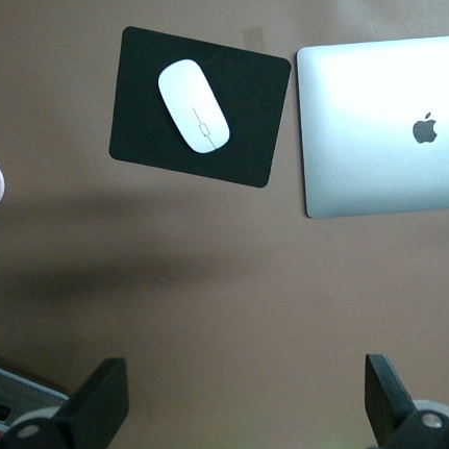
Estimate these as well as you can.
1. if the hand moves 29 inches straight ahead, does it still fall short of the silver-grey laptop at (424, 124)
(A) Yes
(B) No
(B) No
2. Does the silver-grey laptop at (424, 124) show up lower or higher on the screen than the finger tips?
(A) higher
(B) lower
(A) higher
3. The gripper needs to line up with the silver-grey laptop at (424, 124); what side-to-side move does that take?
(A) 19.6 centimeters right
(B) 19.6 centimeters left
(A) 19.6 centimeters right
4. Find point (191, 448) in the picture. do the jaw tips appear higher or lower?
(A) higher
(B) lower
(A) higher
